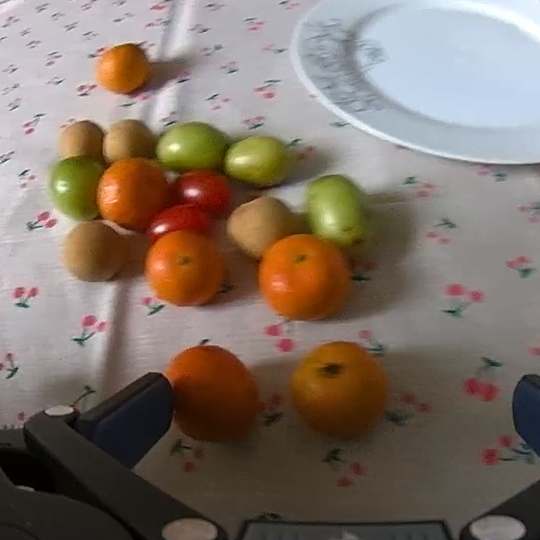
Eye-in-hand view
Shove the red tomato at (207, 191) toward the orange at (305, 273): does it go right or left in this picture?
Right
When the red tomato at (207, 191) and the fruit at (340, 387) are slid together sideways, which edge of the red tomato at (207, 191) makes contact, left or right?
Right
Which of the red tomato at (207, 191) or the fruit at (340, 387) sits with a smaller gap to the image's lower border?
The fruit
